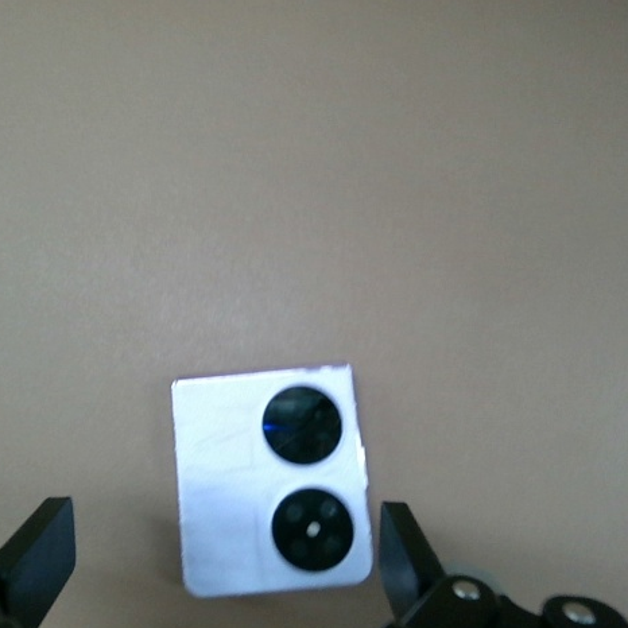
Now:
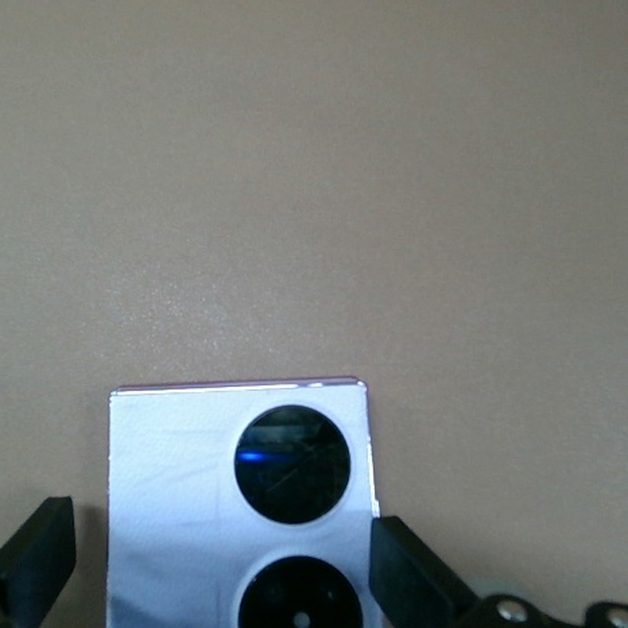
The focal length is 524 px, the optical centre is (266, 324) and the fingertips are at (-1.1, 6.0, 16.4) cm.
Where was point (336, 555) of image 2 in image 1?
[334, 485]
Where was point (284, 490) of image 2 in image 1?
[297, 442]
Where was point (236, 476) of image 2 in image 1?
[264, 434]
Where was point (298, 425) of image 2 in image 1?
[305, 398]
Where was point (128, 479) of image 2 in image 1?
[189, 441]
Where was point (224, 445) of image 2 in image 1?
[254, 414]
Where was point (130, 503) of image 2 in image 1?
[191, 457]
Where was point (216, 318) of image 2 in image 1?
[240, 324]
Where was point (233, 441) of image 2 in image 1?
[260, 411]
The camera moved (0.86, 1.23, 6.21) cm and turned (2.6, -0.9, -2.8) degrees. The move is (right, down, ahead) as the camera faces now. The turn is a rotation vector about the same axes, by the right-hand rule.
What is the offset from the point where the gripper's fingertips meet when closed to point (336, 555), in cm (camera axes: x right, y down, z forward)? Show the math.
In image 1: (334, 485)
Lens distortion: small
With the camera's turn undone = (334, 485) rotated by (-2.6, 0.9, 2.8) degrees = (335, 515)
Parallax in y = 515 - 555 = -40 px
Pixels from centre = 515 - 324 = 191 px
Depth = (focal length × move down - pixels from centre × move ahead) / parallax = (524 × 1.23 - 191 × 6.21) / (-40) = (644.52 - 1186.11) / (-40) = -541.59 / (-40) = 13.5 cm
Right of the camera = (x - centre x) × depth / focal length = (336 - 266) × 13.5 / 524 = 1.8 cm
Down from the camera = (y - centre y) × depth / focal length = (555 - 324) × 13.5 / 524 = 6.0 cm
From the fingertips = (right, down, depth) - fingertips = (1.8, 6.0, 13.5) - (-1.1, 6.0, 16.4) = (2.9, 0.0, -2.9) cm
Between the fingers? maybe
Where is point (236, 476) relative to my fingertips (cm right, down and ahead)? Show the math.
In image 1: (264, 434)
Lens distortion: small
With the camera's turn undone = (264, 434) rotated by (-2.6, 0.9, 2.8) degrees = (266, 459)
Parallax in x = 266 - 236 = 30 px
Pixels from centre = 266 - 266 = 0 px
Depth = (focal length × move right - pixels from centre × move ahead) / parallax = (524 × 0.86 - 0 × 6.21) / 30 = (450.64 - 0) / 30 = 450.64 / 30 = 15.0 cm
Right of the camera = (x - centre x) × depth / focal length = (236 - 266) × 15.0 / 524 = -0.9 cm
Down from the camera = (y - centre y) × depth / focal length = (476 - 324) × 15.0 / 524 = 4.4 cm
From the fingertips = (right, down, depth) - fingertips = (-0.9, 4.4, 15.0) - (-1.1, 6.0, 16.4) = (0.2, -1.6, -1.4) cm
Between the fingers? maybe
